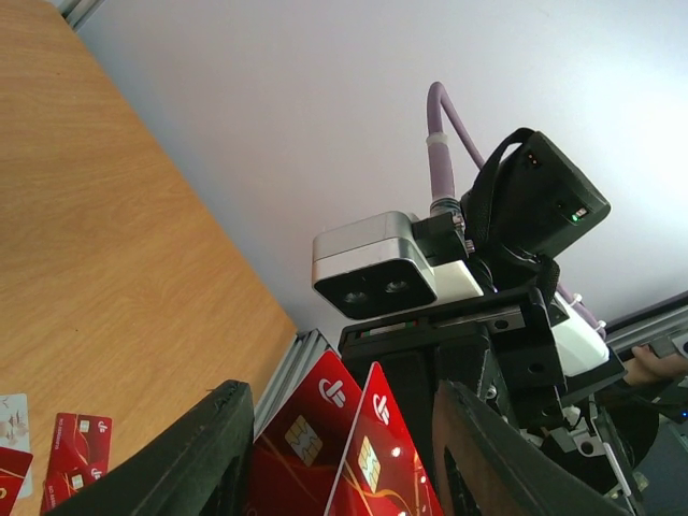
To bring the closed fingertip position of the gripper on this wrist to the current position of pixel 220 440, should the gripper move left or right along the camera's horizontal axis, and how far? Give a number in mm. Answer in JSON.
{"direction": "left", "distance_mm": 22}

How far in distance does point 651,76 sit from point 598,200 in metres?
0.551

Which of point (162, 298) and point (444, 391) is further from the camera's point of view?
point (162, 298)

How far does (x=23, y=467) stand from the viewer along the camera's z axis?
1.140ft

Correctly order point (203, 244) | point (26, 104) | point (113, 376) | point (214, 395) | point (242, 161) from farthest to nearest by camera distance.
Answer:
1. point (242, 161)
2. point (203, 244)
3. point (26, 104)
4. point (113, 376)
5. point (214, 395)

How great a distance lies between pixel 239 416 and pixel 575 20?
2.401 feet

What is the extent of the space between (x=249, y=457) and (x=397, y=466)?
3.8 cm

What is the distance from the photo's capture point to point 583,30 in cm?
60.5

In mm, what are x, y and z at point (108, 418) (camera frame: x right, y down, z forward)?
(-237, 167, 425)

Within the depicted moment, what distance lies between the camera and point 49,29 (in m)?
0.654

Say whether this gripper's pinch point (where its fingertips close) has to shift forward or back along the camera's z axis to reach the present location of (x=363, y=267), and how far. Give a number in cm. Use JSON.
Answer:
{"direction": "forward", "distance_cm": 5.9}

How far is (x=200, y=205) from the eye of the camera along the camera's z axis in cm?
75.6

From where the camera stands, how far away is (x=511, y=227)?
0.238 metres

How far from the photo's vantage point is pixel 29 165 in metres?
0.499

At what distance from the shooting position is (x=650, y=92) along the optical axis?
61.7 cm

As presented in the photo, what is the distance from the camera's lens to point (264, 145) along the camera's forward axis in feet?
2.461

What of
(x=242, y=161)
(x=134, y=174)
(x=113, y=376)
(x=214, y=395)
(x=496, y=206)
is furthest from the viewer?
(x=242, y=161)

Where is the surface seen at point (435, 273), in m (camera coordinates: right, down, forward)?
(0.042, 0.008, 0.185)

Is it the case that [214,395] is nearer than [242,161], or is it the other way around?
[214,395]

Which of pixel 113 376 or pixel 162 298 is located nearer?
pixel 113 376

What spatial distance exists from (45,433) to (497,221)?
417 mm

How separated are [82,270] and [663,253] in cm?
86.7

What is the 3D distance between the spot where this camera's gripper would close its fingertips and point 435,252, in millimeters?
89

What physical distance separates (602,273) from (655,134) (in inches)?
9.26

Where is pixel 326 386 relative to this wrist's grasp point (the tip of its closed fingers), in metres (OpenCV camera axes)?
(-0.004, -0.001, 0.011)

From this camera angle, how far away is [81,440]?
0.394 m

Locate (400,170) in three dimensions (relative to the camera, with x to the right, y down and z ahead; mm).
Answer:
(103, -145, 725)
